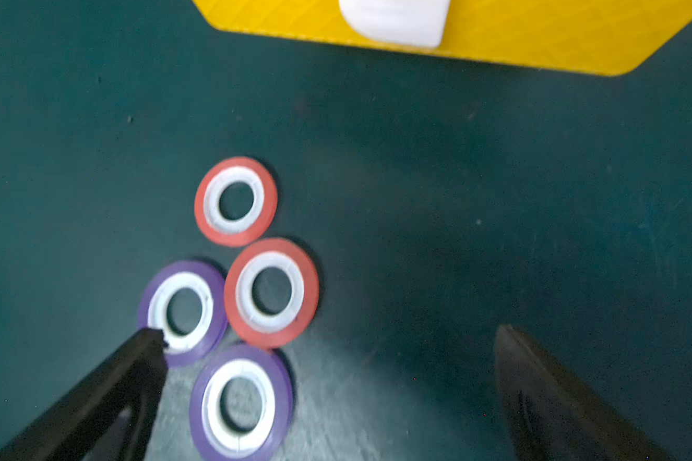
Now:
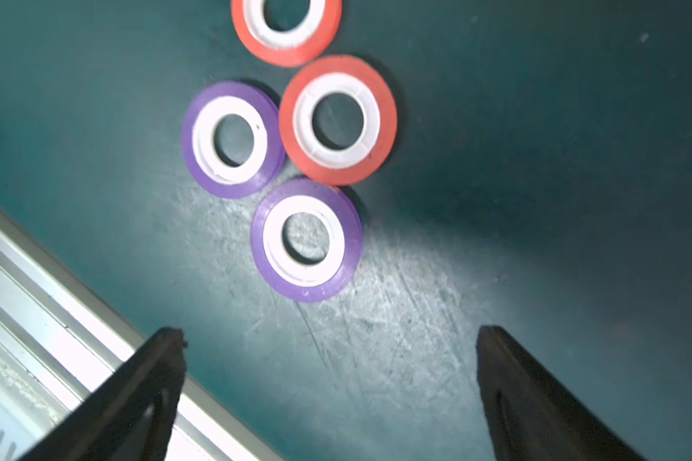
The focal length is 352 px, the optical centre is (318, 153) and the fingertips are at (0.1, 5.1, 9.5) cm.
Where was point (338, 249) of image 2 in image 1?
[269, 413]
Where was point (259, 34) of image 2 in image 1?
[213, 222]
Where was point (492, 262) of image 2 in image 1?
[402, 414]
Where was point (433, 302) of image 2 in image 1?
out of view
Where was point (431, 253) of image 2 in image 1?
[352, 410]
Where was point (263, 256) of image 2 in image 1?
[200, 427]
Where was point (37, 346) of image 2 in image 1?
out of view
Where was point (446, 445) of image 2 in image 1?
out of view
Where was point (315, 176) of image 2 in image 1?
[251, 341]
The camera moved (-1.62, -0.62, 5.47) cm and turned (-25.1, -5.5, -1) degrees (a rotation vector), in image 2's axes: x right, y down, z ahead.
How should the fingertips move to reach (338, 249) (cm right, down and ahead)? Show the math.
In image 1: (269, 413)
Lens distortion: small
Corrected for the turn = (269, 413) rotated by (25.1, 5.5, 1) degrees = (307, 222)
Parallax in x = 307 - 338 = -31 px
Pixels from centre = 307 - 318 = -11 px
Depth = (focal length * move right - pixels from centre * move ahead) / parallax = (352 * (-1.62) - (-11) * 5.47) / (-31) = (-570.24 - (-60.17)) / (-31) = -510.07 / (-31) = 16.5 cm
Right of the camera ~ 0.9 cm
Down from the camera ~ 4.2 cm
Offset = (right, down, depth) - fingertips = (0.9, 4.2, 16.5) - (0.1, 5.1, 9.5) = (0.8, -0.9, 7.0) cm
If I closed now, would that point be between the fingertips? no
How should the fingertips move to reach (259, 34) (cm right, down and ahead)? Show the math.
In image 1: (213, 222)
Lens distortion: small, but non-square pixels can throw off triangulation
Depth by eye ~ 16.9 cm
Right of the camera ~ -2.9 cm
Down from the camera ~ -5.4 cm
Offset = (right, down, depth) - fingertips = (-2.9, -5.4, 16.9) - (0.1, 5.1, 9.5) = (-3.0, -10.5, 7.4) cm
If I closed now, would that point be between the fingertips? no
